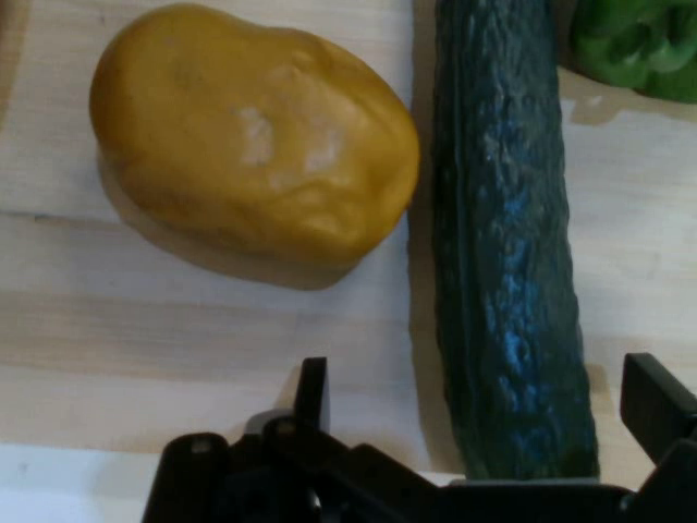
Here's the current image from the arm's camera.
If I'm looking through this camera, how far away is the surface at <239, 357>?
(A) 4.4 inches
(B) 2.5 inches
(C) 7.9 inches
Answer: (C) 7.9 inches
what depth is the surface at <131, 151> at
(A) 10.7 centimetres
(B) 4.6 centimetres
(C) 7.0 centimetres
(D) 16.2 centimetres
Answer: (D) 16.2 centimetres
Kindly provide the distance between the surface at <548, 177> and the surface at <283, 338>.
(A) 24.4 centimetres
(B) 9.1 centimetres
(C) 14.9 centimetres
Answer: (B) 9.1 centimetres
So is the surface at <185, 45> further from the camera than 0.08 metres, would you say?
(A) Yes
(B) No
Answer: (A) Yes
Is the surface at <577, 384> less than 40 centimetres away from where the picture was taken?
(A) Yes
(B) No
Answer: (A) Yes
